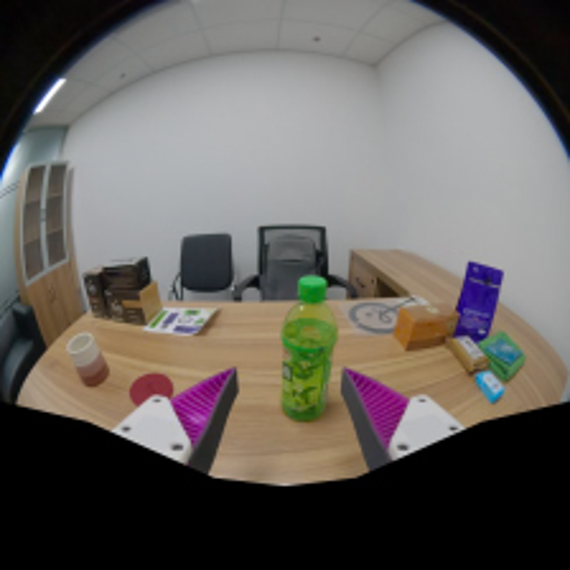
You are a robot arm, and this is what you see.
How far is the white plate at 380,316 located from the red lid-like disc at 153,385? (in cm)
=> Roughly 53.8 centimeters.
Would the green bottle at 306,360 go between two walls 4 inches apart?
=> Yes
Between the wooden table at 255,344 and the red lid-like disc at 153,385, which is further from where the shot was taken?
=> The wooden table is deeper.
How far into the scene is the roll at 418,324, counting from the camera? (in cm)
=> Maybe 38.0 centimeters.
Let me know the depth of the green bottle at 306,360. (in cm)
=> Close to 22.2 centimeters.
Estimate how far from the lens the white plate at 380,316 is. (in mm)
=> It's roughly 541 millimeters from the lens.
